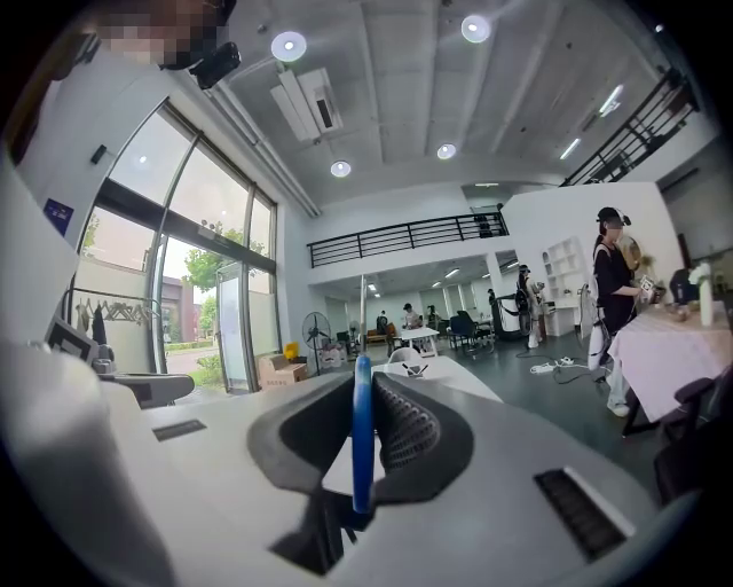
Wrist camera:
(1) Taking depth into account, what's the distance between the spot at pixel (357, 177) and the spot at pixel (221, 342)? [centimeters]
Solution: roughly 580.0 centimeters
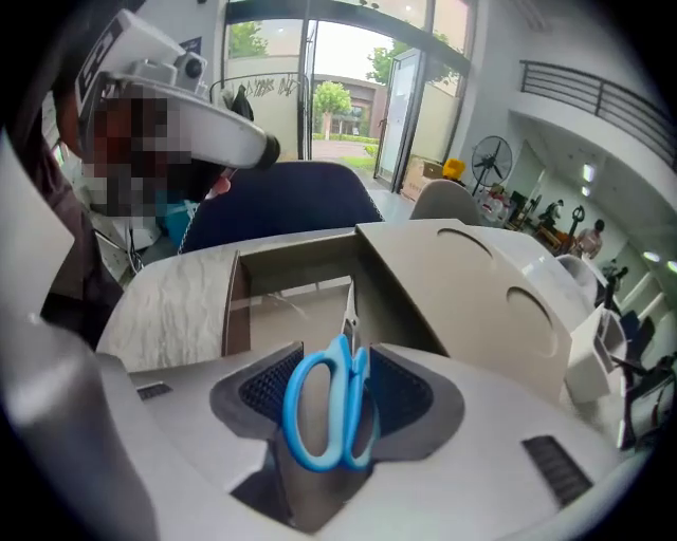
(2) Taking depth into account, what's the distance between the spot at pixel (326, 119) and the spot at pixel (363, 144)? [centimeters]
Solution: roughly 80.8 centimeters
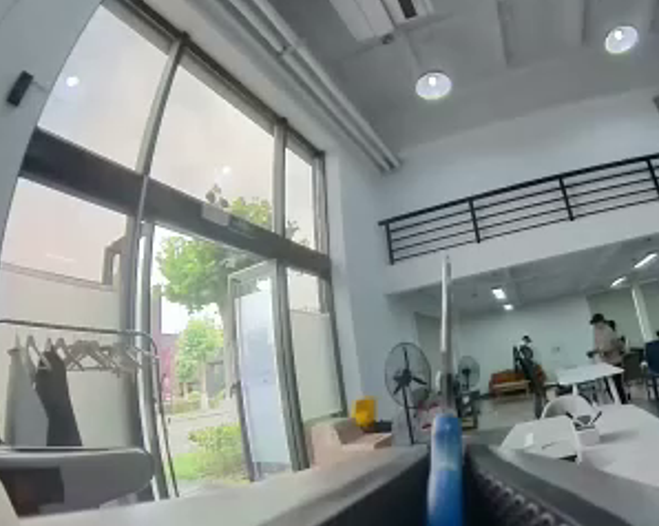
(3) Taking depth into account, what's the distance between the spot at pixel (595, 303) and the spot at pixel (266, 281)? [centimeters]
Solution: roughly 677.9 centimeters
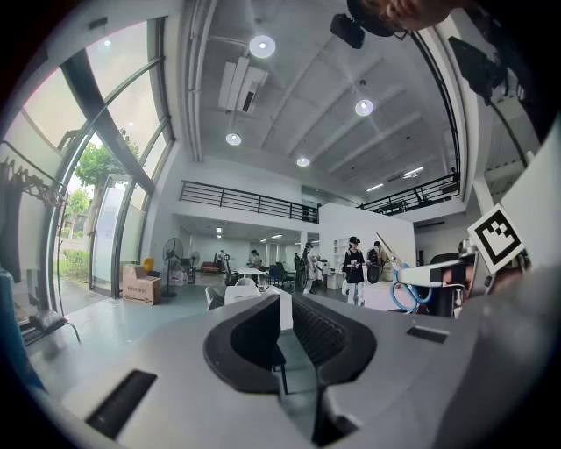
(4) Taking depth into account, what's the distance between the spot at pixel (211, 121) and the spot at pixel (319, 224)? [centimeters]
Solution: roughly 628.4 centimeters
